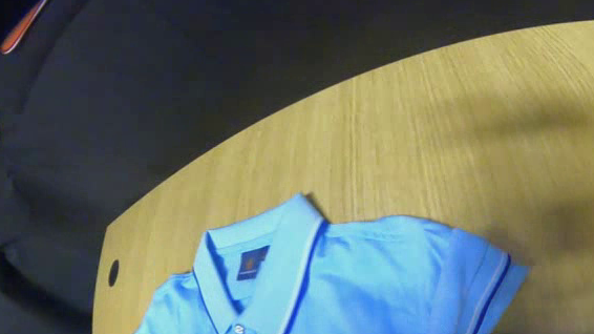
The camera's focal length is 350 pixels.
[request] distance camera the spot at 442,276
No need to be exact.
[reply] 157mm
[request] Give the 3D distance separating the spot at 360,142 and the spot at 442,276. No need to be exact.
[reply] 158mm
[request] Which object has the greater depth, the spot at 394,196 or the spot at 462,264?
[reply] the spot at 394,196
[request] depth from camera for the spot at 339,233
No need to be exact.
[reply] 233mm
